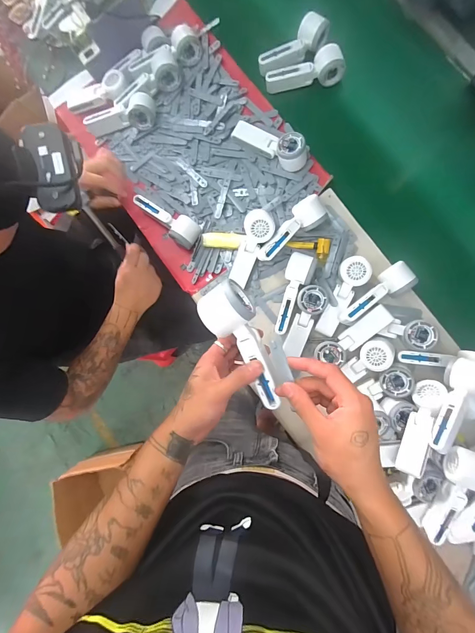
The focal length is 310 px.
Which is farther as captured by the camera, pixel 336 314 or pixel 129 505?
pixel 336 314

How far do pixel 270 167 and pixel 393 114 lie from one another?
467 mm

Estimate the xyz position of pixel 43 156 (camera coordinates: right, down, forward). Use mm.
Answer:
(-236, -195, 382)

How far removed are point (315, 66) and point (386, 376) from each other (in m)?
0.669

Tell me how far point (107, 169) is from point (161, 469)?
580 mm

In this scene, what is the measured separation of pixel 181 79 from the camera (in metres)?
0.715

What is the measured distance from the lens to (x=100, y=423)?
1537 mm

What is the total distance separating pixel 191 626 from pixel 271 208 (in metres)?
0.632

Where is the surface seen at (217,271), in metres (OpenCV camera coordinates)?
(-0.043, -0.100, 0.694)

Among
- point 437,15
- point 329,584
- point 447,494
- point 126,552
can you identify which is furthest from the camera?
point 437,15

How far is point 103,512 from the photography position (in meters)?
0.348

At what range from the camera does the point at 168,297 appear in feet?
2.793

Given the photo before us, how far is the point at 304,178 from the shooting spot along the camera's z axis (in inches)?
26.58

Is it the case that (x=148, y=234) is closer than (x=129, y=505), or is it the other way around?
(x=129, y=505)

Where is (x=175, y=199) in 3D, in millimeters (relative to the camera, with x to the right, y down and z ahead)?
(-141, -266, 713)

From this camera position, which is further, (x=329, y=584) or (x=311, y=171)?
(x=311, y=171)

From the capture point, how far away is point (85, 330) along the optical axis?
80.7cm

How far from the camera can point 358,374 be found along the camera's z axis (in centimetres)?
62.0

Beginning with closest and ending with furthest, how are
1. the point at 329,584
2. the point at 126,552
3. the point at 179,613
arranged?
the point at 179,613, the point at 329,584, the point at 126,552

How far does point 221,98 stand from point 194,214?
261 millimetres

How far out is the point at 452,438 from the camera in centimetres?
52.5

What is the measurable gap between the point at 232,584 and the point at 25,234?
24.98 inches

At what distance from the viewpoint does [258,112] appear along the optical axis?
2.282ft
